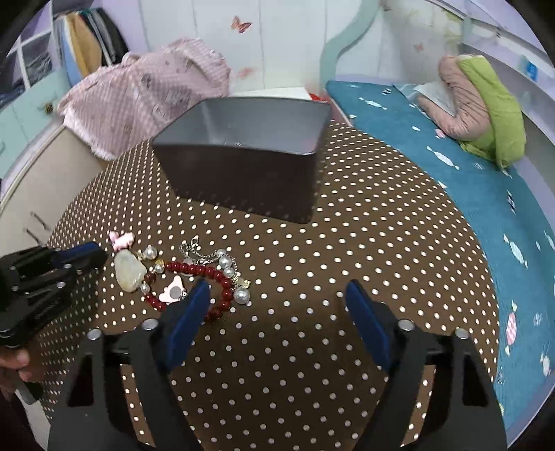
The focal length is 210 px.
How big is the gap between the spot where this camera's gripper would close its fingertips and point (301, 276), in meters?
0.03

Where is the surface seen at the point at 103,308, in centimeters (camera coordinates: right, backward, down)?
(-15.6, -13.3, 7.4)

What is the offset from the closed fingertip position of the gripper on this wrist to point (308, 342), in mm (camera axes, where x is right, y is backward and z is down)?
(18, 8, 38)

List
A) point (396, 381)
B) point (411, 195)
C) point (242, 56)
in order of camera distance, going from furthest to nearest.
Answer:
point (242, 56) → point (411, 195) → point (396, 381)

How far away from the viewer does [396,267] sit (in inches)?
5.73

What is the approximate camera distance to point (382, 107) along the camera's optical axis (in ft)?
3.07

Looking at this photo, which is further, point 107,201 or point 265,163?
point 107,201

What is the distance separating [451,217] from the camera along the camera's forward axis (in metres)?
0.17

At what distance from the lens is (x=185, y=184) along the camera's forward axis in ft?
0.60

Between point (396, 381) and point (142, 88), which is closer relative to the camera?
point (396, 381)

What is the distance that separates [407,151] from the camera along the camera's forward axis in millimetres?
691

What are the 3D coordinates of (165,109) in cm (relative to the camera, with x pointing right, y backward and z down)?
(-45.3, -68.7, -47.1)

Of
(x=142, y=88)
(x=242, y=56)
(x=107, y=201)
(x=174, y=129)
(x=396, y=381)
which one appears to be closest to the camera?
(x=396, y=381)

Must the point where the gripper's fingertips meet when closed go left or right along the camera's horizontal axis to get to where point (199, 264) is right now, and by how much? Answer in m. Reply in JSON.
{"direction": "left", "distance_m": 0.062}

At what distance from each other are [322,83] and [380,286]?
4.791ft

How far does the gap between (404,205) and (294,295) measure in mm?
137

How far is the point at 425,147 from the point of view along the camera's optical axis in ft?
2.35

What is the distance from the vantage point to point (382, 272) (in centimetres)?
14.5

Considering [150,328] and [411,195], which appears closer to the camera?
[150,328]

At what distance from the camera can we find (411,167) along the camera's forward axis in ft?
0.70

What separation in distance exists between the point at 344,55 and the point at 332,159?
1.34 m

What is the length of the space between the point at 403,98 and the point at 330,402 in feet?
5.10

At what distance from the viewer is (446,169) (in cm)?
63.2

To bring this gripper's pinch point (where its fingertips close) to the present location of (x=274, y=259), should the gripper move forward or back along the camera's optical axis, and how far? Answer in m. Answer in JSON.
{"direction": "forward", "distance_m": 0.029}

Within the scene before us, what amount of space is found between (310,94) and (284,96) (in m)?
0.23

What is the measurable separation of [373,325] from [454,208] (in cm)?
19.4

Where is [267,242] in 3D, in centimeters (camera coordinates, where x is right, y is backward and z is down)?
(-0.8, -16.7, 1.3)
